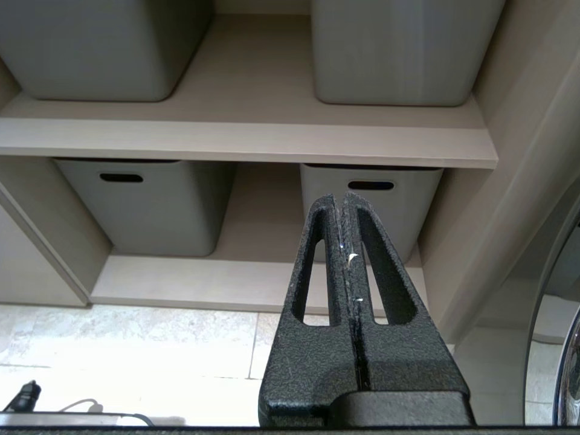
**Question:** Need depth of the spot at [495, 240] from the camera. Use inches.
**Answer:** 21.3 in

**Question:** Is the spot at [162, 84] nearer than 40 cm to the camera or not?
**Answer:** No

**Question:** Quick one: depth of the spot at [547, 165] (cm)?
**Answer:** 42.2 cm

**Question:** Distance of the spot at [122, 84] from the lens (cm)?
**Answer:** 58.2 cm

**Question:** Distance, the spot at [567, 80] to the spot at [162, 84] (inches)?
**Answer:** 20.3 in

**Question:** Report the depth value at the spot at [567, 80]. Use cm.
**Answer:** 35.9 cm

